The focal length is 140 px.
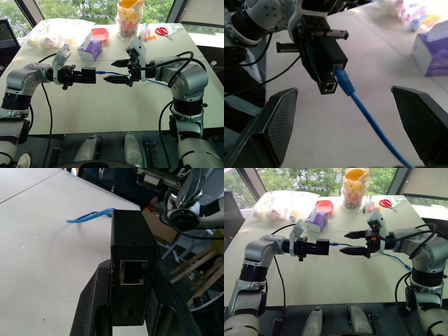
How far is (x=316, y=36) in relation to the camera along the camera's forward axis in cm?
16.6

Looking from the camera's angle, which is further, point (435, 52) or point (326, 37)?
point (435, 52)

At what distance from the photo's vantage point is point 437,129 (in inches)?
2.40

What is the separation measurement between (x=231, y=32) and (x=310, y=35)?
163 millimetres

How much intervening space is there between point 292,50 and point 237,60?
0.159m

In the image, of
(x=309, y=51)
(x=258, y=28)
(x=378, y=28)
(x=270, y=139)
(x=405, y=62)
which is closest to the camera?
(x=270, y=139)

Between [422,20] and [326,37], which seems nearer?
[326,37]

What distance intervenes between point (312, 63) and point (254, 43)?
0.553 ft

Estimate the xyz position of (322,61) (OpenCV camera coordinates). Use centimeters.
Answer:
(-1.2, -2.4, 14.9)

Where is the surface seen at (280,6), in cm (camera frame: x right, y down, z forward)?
(-8.0, -11.6, 20.6)

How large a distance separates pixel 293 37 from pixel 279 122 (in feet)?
0.467

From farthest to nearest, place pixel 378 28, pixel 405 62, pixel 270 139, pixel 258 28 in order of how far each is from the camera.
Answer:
pixel 378 28
pixel 405 62
pixel 258 28
pixel 270 139

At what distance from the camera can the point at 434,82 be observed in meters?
0.303

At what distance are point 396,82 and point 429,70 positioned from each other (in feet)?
0.242

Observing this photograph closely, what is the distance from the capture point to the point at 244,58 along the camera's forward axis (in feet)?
0.919

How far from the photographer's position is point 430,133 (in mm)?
65

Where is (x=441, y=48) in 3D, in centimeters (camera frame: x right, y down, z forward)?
(21.4, -7.0, 27.4)

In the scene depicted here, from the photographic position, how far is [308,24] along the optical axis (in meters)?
0.160

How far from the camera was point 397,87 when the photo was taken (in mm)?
97

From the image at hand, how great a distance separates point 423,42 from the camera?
0.301 metres

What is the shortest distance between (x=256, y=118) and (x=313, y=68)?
9.8cm

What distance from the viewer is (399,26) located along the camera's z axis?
0.477 meters

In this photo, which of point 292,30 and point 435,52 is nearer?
point 292,30
